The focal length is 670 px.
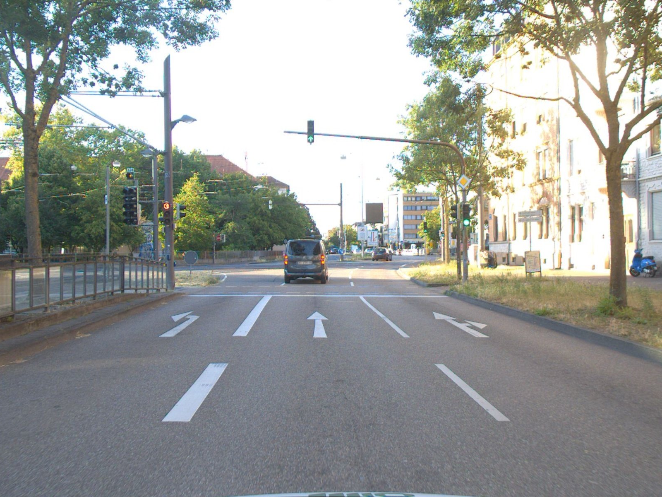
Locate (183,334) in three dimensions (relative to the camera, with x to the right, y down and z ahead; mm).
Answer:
(-2716, 1500, 12278)

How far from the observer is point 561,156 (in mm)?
39346

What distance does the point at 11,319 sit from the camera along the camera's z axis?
415 inches

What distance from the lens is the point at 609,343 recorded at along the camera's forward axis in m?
11.2

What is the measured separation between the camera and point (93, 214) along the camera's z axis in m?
66.9

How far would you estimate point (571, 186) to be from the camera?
125 feet

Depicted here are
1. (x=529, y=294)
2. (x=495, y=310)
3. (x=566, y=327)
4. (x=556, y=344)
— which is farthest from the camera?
(x=529, y=294)

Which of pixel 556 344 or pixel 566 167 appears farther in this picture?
pixel 566 167

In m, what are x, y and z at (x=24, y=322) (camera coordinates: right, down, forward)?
(-4.97, 1.14, 10.80)

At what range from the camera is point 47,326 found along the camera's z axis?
11543mm

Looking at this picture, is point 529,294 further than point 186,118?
No

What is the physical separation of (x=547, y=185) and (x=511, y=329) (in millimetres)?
30004

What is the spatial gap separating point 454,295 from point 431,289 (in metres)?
3.96

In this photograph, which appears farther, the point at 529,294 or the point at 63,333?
the point at 529,294

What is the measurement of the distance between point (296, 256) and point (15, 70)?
54.8 ft

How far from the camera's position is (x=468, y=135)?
88.8 feet

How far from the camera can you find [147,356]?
383 inches

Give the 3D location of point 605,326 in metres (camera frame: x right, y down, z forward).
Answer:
(5.03, 1.36, 12.26)

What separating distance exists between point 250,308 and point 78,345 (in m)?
6.77

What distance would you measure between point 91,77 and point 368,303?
9.40 metres

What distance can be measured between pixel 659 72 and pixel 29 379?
39.7ft

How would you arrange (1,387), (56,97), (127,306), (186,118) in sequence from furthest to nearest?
1. (186,118)
2. (127,306)
3. (56,97)
4. (1,387)

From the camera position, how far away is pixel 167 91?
82.4 feet
